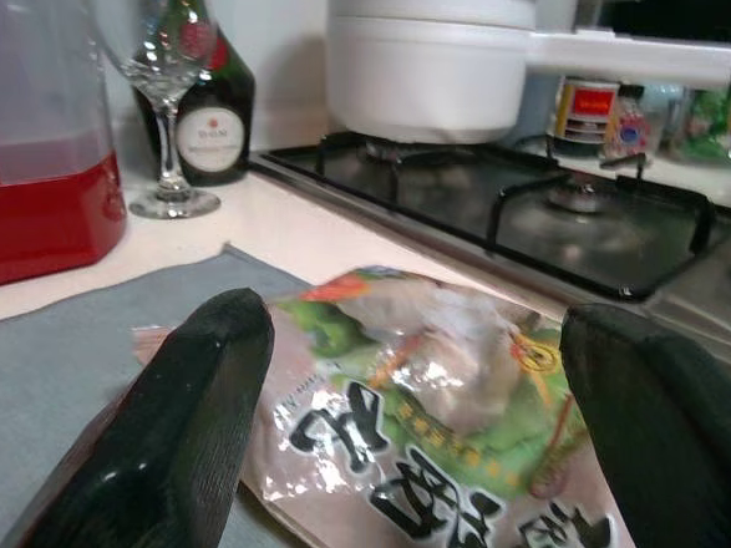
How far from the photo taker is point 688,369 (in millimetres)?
67

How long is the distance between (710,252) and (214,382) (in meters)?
0.343

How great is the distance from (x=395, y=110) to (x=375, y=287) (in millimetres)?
262

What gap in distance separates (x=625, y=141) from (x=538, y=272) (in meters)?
0.432

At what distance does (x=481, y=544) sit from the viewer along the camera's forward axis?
0.413 feet

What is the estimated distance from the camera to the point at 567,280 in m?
0.289

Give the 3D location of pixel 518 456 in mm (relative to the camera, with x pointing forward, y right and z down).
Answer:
(146, 45, 53)

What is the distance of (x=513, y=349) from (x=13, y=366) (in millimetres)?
202

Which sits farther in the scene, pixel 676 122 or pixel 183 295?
pixel 676 122

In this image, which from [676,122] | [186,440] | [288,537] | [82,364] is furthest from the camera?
[676,122]

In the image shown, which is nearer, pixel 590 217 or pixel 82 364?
pixel 82 364

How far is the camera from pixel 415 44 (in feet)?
1.323

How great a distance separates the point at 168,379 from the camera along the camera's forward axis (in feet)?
0.219

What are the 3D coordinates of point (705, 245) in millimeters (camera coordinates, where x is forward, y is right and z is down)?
(338, 236, -19)

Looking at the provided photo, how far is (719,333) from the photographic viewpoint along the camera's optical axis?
9.29 inches

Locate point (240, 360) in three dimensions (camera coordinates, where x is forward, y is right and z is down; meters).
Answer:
(0.084, -0.020, 0.014)

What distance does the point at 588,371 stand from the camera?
0.090 meters

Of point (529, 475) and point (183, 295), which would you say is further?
point (183, 295)

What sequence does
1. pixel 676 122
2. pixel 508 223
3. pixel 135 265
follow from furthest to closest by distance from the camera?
1. pixel 676 122
2. pixel 508 223
3. pixel 135 265

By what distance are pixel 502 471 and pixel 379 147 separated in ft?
1.329

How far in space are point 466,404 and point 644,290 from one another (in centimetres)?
16.7

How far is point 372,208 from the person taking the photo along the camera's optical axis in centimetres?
39.0

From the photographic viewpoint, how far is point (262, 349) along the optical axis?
3.82 inches
